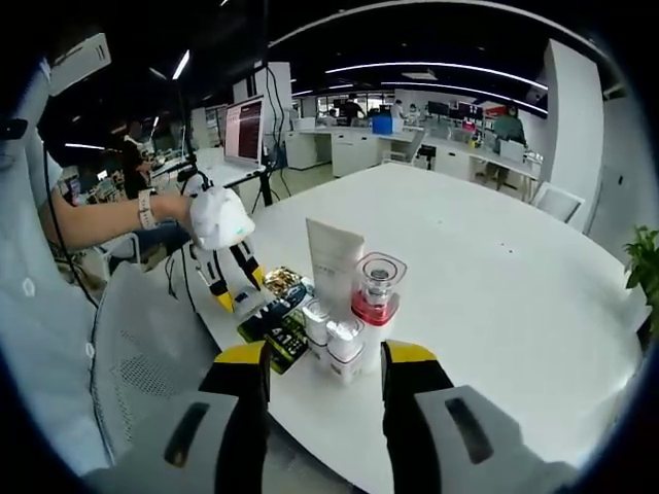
Looking through the camera, point (280, 70) is about 11 ft away.
The distance separating point (465, 275) and point (280, 70) is roughly 16 ft.
Relative to the camera, point (360, 147) sits at a depth of 9 ft.
From where the picture was taken, point (311, 94) is about 16 ft away.
Going straight from point (367, 94) to point (231, 81) covers 19 ft.
Point (367, 94) appears at a camera distance of 15 ft.
Between point (293, 244) and point (465, 275), the one closer to the camera is point (465, 275).
